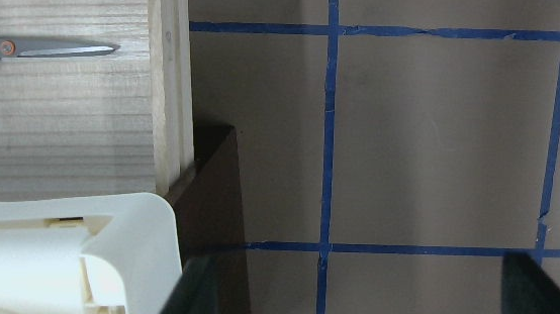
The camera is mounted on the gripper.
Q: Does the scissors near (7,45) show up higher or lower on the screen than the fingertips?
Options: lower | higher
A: higher
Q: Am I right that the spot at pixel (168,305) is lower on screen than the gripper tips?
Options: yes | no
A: yes
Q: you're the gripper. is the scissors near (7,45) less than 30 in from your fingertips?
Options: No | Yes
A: Yes
